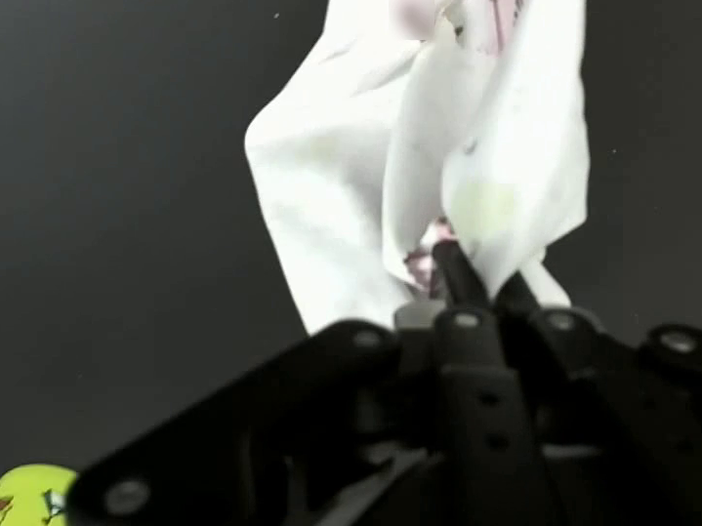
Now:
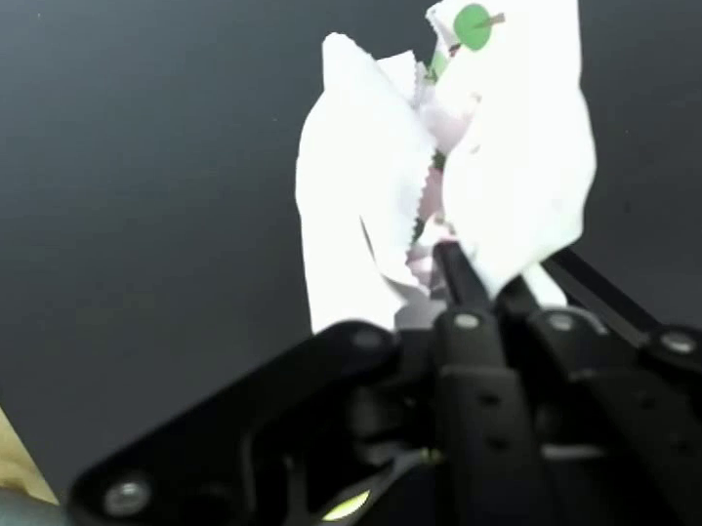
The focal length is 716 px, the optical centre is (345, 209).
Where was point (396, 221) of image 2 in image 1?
moved
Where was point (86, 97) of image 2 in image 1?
out of view
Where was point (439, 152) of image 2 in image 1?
moved
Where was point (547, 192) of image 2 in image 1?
moved
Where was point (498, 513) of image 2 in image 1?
on the gripper
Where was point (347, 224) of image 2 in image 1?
moved
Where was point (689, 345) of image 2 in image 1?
on the gripper
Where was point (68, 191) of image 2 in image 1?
out of view
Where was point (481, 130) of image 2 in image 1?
moved
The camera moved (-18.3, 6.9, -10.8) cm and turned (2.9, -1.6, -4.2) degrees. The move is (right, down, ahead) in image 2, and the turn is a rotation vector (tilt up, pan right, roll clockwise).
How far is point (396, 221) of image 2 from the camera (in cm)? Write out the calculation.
In image 1: it moved, so can't triangulate
Depth by eye ~ 18.8 cm
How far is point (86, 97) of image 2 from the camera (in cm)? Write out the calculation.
In image 1: out of view, so can't triangulate
Depth by eye ~ 51.1 cm
